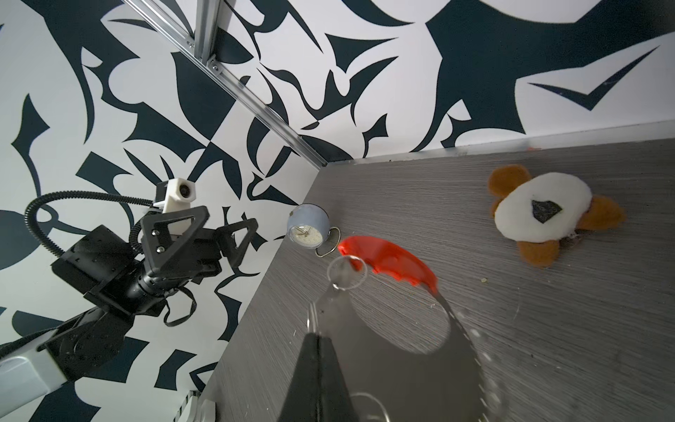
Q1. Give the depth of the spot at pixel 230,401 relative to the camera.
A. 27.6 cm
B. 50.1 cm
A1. B

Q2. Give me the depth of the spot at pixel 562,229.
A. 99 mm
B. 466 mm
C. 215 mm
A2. C

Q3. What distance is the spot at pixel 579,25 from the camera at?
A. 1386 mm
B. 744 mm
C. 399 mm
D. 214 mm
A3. D

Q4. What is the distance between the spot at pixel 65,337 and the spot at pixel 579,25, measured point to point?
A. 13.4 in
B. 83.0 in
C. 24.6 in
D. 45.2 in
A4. C

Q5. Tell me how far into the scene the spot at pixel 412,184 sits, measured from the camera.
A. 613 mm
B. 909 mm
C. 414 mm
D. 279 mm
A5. C

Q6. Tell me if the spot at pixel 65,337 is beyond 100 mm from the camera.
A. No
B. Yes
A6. B

